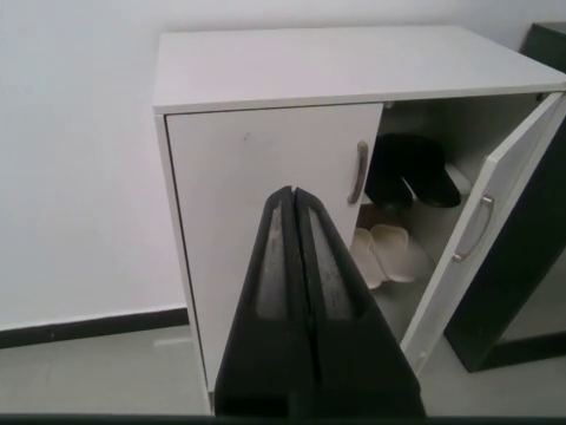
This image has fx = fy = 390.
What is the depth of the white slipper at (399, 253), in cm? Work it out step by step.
Actual size ≈ 14.9 cm
Opposite edges: (385, 224), (413, 280)
Size in the image = √((413 − 385)² + (280 − 224)²) = 63 px
Distance from the camera = focal length × actual size ÷ size in the image = 390 × 14.9 ÷ 63 = 92.2 cm
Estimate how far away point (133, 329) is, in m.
1.151
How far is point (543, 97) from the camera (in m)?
0.566
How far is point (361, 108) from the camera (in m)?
0.490
